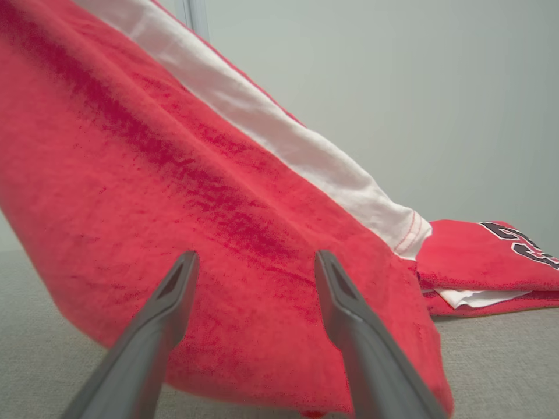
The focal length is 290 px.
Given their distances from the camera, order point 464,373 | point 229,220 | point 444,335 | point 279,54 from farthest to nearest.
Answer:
point 279,54
point 444,335
point 464,373
point 229,220

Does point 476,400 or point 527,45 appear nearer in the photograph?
point 476,400

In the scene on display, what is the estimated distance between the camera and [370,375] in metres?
0.062

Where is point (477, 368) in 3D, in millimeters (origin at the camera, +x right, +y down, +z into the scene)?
(148, 119, 217)

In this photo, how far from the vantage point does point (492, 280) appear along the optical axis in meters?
0.272

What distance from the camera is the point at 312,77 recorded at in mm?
676

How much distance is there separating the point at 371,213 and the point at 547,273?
0.232 m

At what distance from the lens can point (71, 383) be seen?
20.1 centimetres

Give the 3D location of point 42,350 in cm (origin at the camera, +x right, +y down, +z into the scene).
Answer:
(-22.0, 13.0, 23.3)

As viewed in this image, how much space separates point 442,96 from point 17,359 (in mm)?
856

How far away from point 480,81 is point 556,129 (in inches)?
8.95

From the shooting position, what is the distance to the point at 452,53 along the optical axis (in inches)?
26.20

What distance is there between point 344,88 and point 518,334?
58.0cm

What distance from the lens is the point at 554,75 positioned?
0.679m

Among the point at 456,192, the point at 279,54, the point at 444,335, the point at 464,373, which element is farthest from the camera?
the point at 456,192

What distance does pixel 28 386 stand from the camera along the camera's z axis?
0.198 m

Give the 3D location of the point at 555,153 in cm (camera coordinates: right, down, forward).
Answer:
(65.6, -13.3, 73.8)

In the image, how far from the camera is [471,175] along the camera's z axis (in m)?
0.760

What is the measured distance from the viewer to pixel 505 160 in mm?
744

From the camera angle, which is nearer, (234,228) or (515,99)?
(234,228)

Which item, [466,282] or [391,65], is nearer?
[466,282]

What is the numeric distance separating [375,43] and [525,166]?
1.548 ft

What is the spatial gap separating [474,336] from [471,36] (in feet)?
2.183
